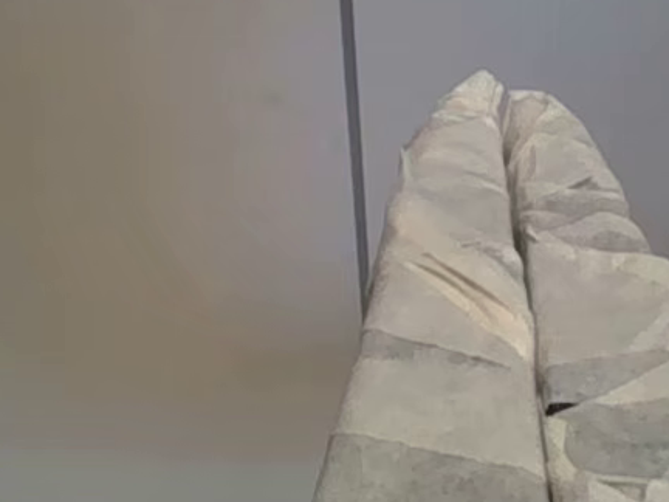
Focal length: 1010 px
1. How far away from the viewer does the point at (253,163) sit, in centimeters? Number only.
39.9
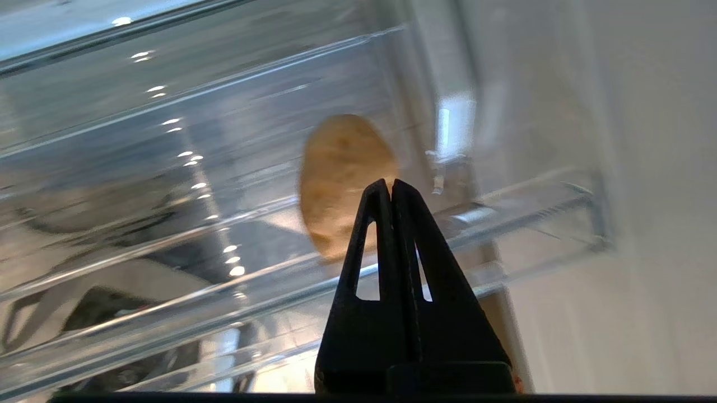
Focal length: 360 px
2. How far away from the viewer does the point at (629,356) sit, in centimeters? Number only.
19.5
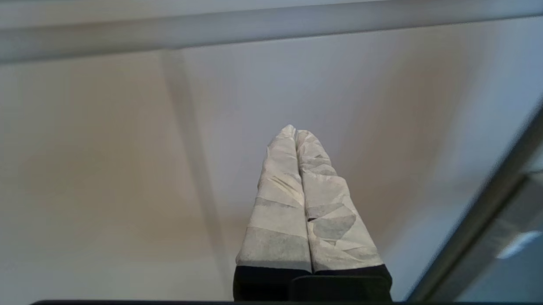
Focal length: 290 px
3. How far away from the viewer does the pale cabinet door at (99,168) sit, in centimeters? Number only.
32.2
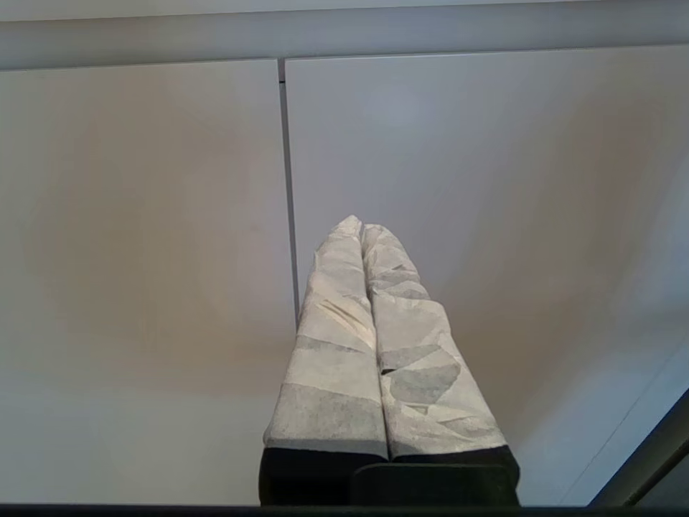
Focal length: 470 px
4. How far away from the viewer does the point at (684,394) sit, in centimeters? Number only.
73.4
